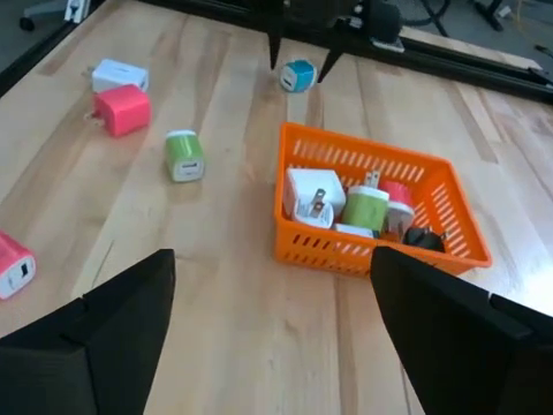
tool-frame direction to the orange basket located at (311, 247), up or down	down
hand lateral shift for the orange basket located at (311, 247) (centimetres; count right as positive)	3.5
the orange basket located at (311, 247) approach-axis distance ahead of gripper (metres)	0.141
